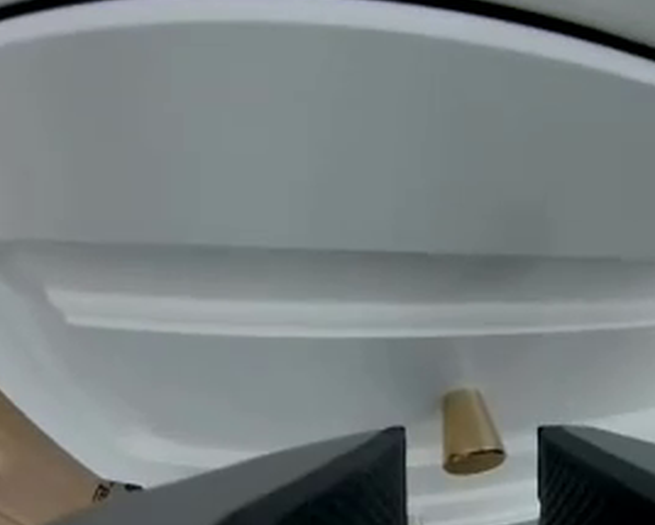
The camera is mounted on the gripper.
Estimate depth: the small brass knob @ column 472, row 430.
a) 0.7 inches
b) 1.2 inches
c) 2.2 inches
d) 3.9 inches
d)
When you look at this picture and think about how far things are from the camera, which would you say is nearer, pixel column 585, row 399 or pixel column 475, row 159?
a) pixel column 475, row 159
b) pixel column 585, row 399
a)
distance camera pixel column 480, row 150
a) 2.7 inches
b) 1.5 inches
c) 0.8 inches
a)
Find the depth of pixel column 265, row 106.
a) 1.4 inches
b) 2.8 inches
b)
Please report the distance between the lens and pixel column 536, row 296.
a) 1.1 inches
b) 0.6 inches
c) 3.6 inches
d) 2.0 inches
c)
